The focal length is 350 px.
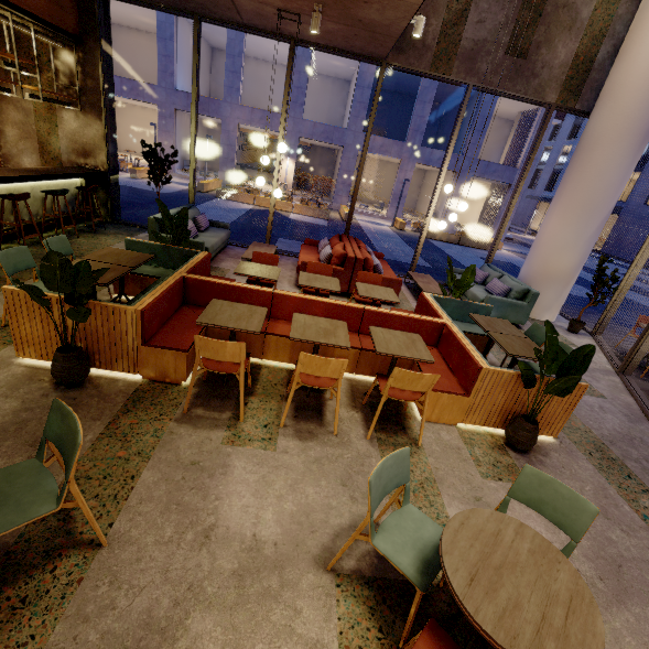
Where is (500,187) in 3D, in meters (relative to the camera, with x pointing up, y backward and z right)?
(10.95, -28.71, 14.19)

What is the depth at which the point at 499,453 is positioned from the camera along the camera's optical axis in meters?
3.77

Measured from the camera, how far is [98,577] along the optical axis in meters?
2.02

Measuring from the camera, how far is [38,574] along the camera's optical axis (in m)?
1.98

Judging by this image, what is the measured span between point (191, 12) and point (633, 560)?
35.6ft

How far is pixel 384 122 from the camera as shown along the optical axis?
30210mm

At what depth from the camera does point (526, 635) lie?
149 centimetres

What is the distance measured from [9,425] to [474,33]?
10203 mm

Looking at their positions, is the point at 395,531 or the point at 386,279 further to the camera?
the point at 386,279

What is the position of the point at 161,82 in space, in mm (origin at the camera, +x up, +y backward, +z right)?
(14854, -22065, -10012)

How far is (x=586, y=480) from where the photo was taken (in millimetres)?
3639

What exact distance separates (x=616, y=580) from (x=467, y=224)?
1376 inches

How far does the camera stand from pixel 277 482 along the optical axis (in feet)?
9.44

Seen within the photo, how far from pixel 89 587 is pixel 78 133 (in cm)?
961

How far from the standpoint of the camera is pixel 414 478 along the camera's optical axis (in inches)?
126

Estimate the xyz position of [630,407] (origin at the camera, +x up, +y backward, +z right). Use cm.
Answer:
(-127, -538, 470)

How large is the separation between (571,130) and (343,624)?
2293 inches

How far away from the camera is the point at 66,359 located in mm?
3287

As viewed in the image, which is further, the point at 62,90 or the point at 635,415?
the point at 62,90

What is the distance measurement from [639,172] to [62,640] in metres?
48.4

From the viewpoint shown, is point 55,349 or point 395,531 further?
point 55,349

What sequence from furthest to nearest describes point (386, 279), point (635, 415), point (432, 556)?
point (386, 279)
point (635, 415)
point (432, 556)

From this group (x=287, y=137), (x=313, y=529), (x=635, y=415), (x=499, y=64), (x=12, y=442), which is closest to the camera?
(x=313, y=529)
